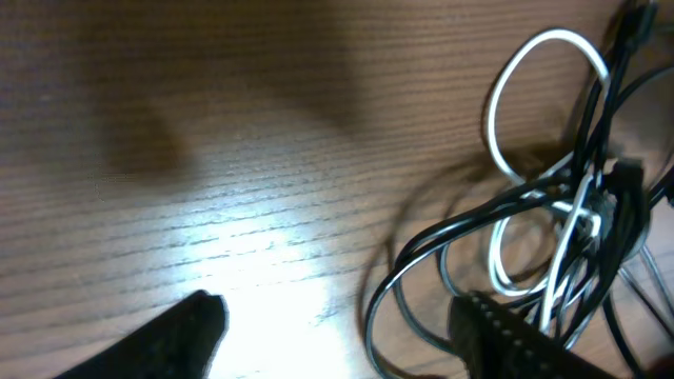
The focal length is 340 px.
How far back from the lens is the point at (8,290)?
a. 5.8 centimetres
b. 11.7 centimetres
b
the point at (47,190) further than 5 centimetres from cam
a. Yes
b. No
a
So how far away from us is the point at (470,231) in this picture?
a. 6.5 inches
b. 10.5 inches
a
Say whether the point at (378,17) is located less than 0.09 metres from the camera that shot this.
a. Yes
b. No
b
